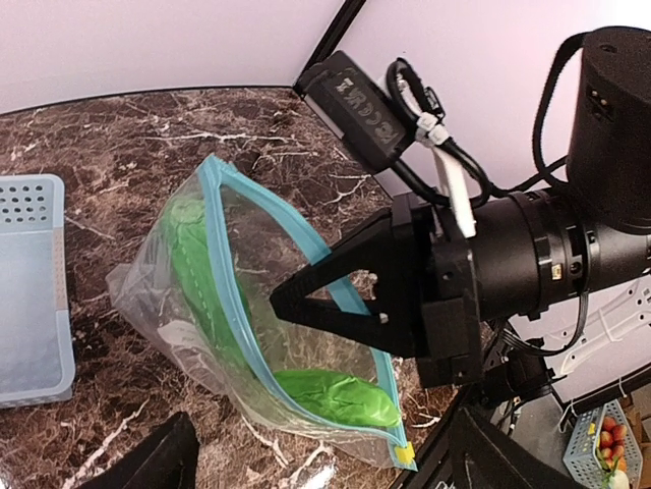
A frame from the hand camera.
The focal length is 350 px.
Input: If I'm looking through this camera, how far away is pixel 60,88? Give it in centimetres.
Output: approximately 42.3cm
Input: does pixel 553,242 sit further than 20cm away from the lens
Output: no
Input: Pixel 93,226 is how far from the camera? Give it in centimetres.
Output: approximately 35.2cm
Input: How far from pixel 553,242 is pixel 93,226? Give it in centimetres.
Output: approximately 42.8cm
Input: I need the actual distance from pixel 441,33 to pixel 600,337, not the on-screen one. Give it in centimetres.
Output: approximately 60.8cm
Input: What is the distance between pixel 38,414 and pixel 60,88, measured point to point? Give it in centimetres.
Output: approximately 48.7cm
